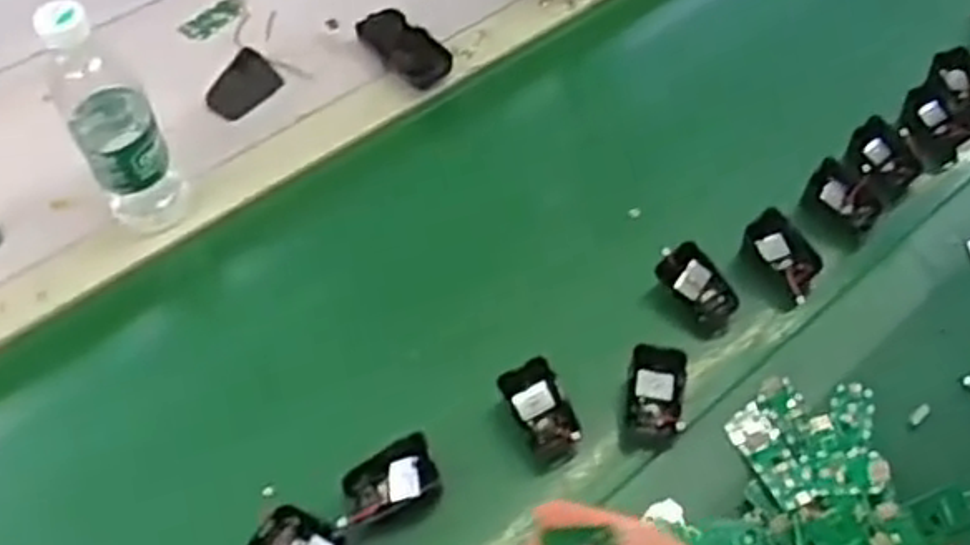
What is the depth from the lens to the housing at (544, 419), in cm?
76.1
